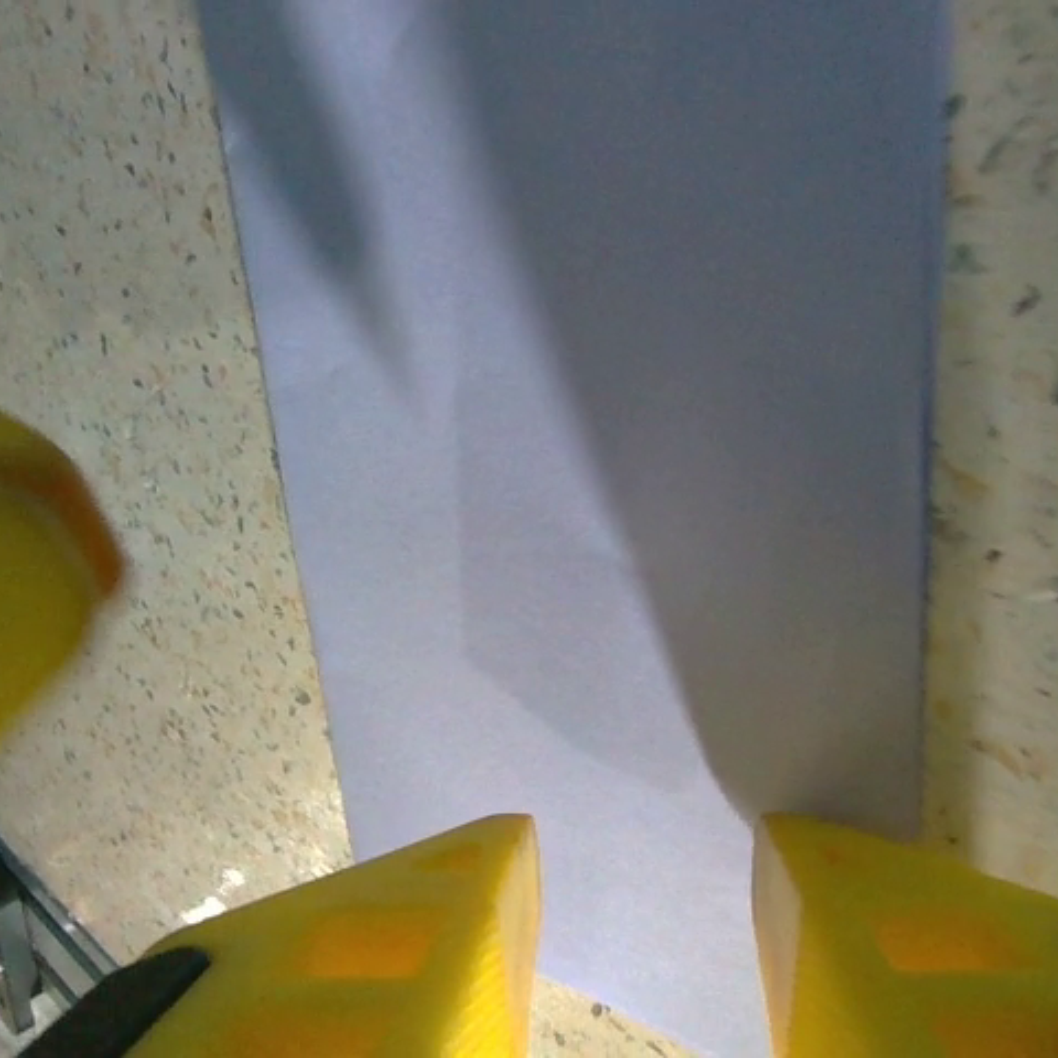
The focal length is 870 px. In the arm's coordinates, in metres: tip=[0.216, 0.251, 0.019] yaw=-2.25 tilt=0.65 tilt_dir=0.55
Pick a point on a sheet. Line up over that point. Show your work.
Sheet: pixel (585, 444)
Spot straight below the gripper: (696, 813)
Error right in the image ≈ -0.015 m
Error up in the image ≈ 0.042 m
Image right, in the arm's axes = (cos(yaw), sin(yaw)) = (cos(-2.25), sin(-2.25)) = (-0.628, -0.778)
Image up, in the arm's axes = (-sin(yaw), cos(yaw)) = (0.778, -0.628)
Move = error right × image right + error up × image up = -0.015 × (-0.628, -0.778) + 0.042 × (0.778, -0.628) = (0.042, -0.015) m
New position = tip + move = (0.216, 0.251) + (0.042, -0.015) = (0.258, 0.236) m
Distance to move = √(0.042² + (-0.015)²) = 0.045 m
Lined up before moving (within 0.02 m)? 0.045 ≥ 0.02, so no
